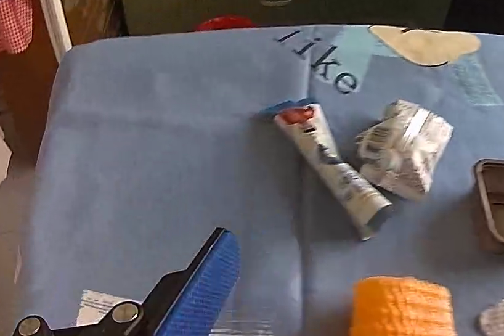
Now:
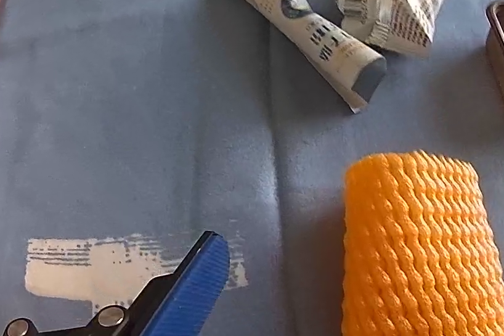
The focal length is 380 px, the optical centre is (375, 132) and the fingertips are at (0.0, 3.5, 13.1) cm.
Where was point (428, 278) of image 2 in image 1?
out of view
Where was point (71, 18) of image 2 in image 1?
[133, 110]
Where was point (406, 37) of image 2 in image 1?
[409, 185]
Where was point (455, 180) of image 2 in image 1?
[434, 299]
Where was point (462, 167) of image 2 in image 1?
[440, 290]
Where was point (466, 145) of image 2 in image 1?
[445, 274]
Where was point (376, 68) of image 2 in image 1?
[384, 211]
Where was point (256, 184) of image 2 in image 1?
[286, 283]
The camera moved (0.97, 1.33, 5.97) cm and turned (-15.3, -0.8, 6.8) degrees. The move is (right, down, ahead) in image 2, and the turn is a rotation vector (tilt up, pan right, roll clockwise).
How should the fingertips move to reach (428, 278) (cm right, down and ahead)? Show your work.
Same point in image 1: out of view, so can't triangulate
Depth by eye ≈ 11.2 cm
Right of the camera ≈ 1.7 cm
Down from the camera ≈ 4.6 cm
From the fingertips = (right, down, depth) − fingertips = (1.7, 4.6, 11.2) − (0.0, 3.5, 13.1) = (1.7, 1.1, -1.9) cm
If I closed now, would that point be between the fingertips? yes
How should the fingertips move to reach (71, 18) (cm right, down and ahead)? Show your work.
Same point in image 1: (133, 110)
Lens distortion: too large to triangulate
Depth by eye ≈ 17.4 cm
Right of the camera ≈ -19.2 cm
Down from the camera ≈ -7.2 cm
From the fingertips = (right, down, depth) − fingertips = (-19.2, -7.2, 17.4) − (0.0, 3.5, 13.1) = (-19.2, -10.7, 4.3) cm
If I closed now, would that point be between the fingertips? no
